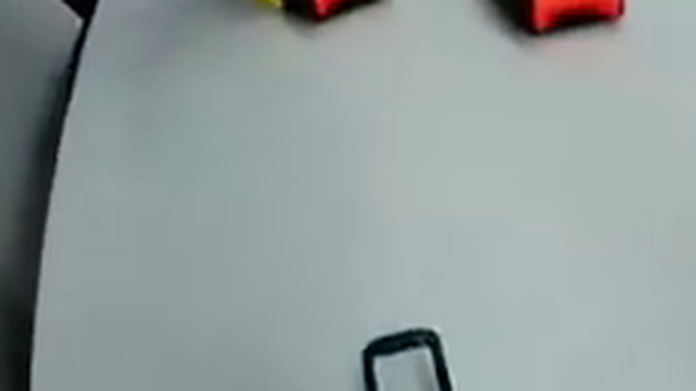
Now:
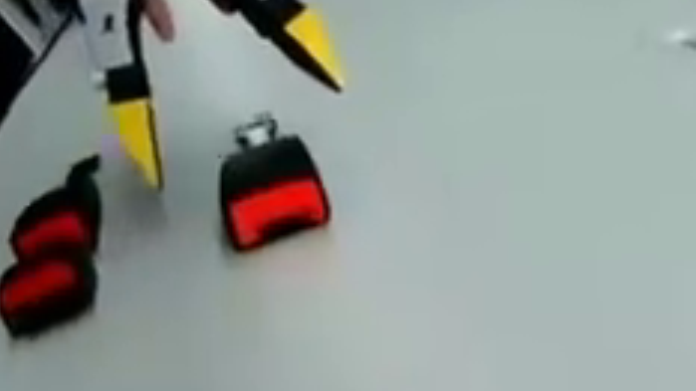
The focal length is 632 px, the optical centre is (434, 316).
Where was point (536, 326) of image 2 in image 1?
out of view
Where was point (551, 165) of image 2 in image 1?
out of view
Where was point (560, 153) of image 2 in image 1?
out of view
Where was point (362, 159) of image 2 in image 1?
out of view
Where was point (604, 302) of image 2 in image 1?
out of view
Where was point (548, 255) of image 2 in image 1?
out of view
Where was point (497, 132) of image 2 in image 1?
out of view
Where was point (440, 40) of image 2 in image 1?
out of view
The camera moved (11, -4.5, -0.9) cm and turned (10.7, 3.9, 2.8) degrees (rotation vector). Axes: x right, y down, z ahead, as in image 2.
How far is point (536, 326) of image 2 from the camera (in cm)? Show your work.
Match in image 1: out of view, so can't triangulate
Estimated depth ≈ 23.2 cm
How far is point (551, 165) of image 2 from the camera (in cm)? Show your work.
Match in image 1: out of view, so can't triangulate
Estimated depth ≈ 31.6 cm
